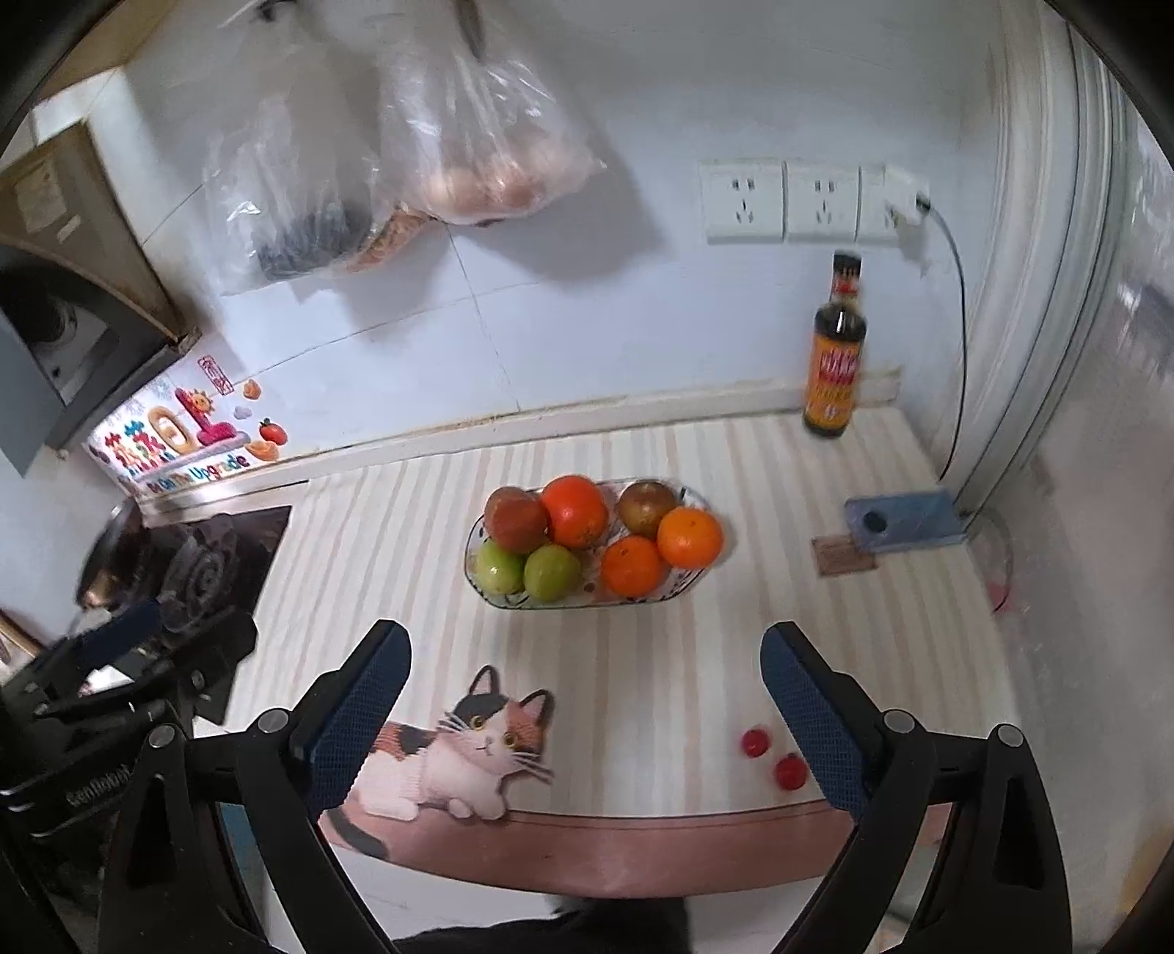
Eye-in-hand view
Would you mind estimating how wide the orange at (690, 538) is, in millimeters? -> I'd put it at 62 mm.
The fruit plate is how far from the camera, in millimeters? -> 459 mm, roughly.
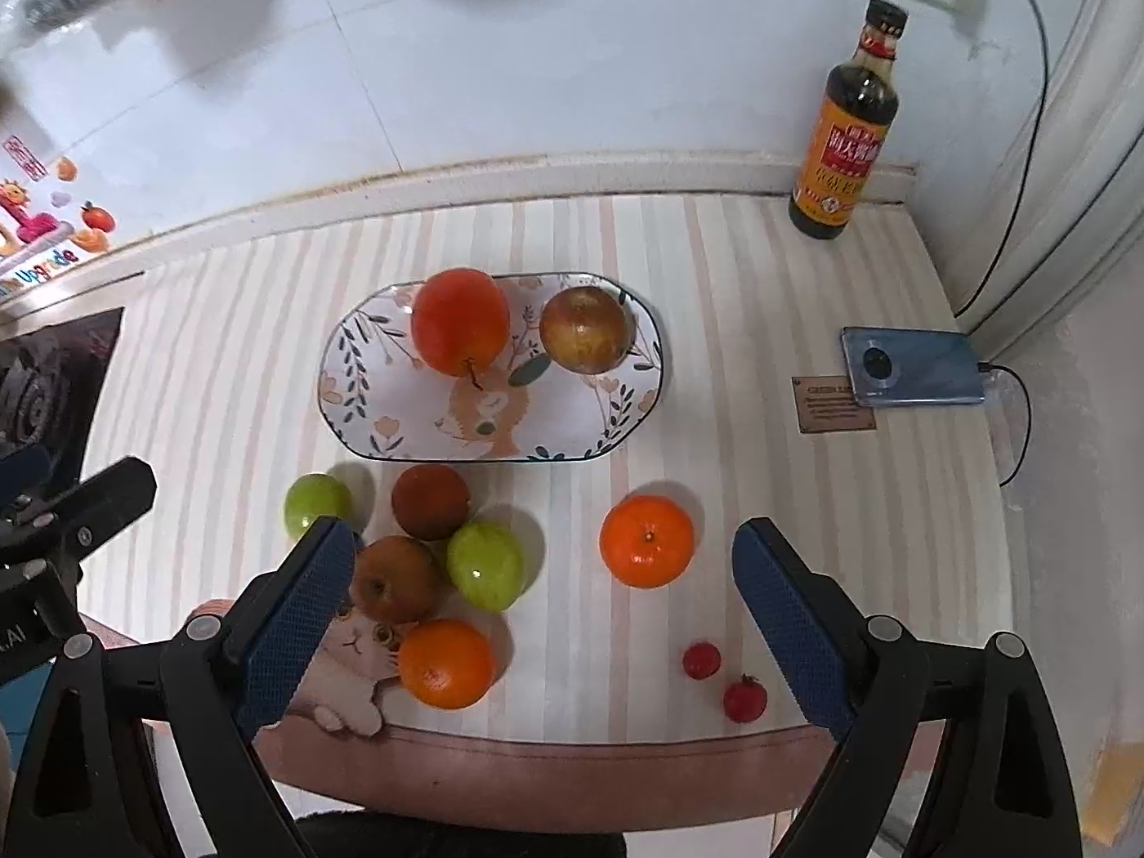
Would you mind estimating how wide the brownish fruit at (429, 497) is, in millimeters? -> I'd put it at 53 mm.
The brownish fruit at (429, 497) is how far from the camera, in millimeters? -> 321 mm, roughly.
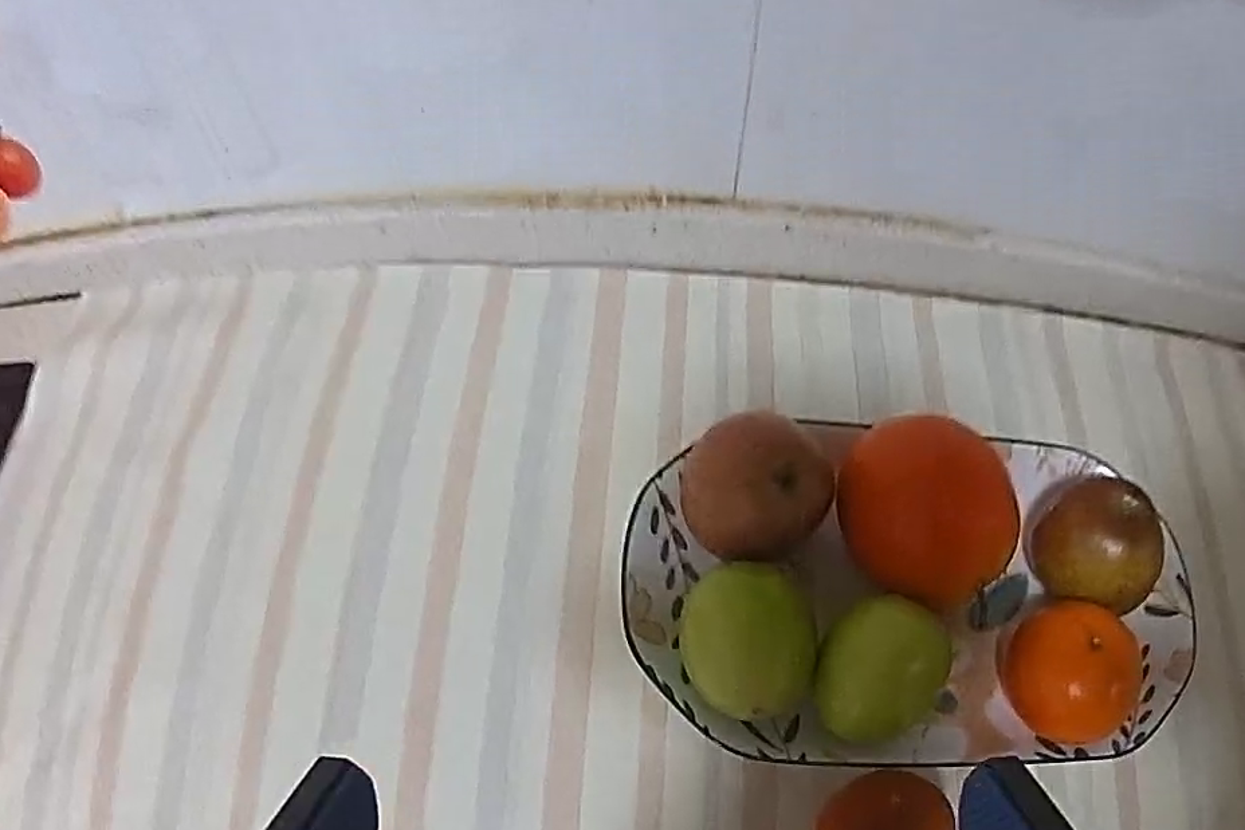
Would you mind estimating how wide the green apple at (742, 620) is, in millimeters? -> I'd put it at 51 mm.
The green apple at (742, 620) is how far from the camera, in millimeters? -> 298 mm, roughly.
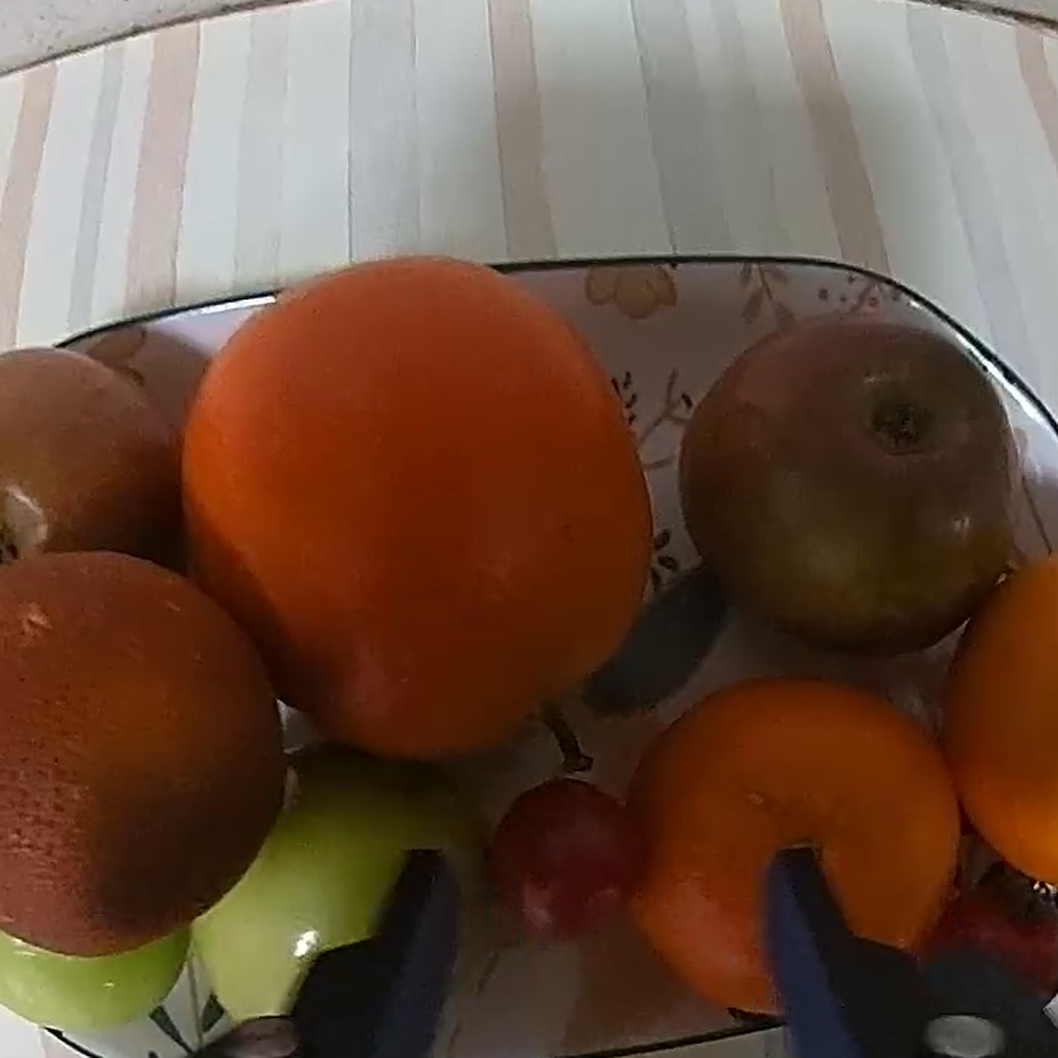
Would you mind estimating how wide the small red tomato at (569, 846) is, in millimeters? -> I'd put it at 24 mm.
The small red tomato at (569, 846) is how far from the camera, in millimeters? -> 136 mm, roughly.
